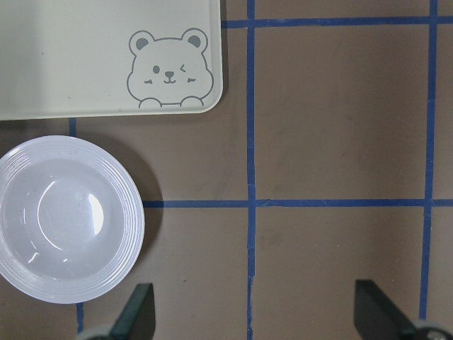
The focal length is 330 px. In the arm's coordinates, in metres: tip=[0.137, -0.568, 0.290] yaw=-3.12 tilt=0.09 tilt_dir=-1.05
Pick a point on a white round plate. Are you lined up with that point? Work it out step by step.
White round plate: pixel (73, 219)
Going straight down, the gripper lands at: (246, 209)
Error right in the picture ≈ -0.240 m
Error up in the picture ≈ -0.011 m
Picture right, in the arm's axes = (cos(yaw), sin(yaw)) = (cos(-3.12), sin(-3.12)) = (-1.000, -0.022)
Picture up, in the arm's axes = (-sin(yaw), cos(yaw)) = (0.022, -1.000)
Move = error right · picture right + error up · picture up = -0.240 · (-1.000, -0.022) + (-0.011) · (0.022, -1.000) = (0.240, 0.016) m
New position = tip + move = (0.137, -0.568) + (0.240, 0.016) = (0.377, -0.552) m
Distance to move = √(0.240² + 0.016²) = 0.241 m
Lined up (within 0.02 m)? 0.241 ≥ 0.02, so no
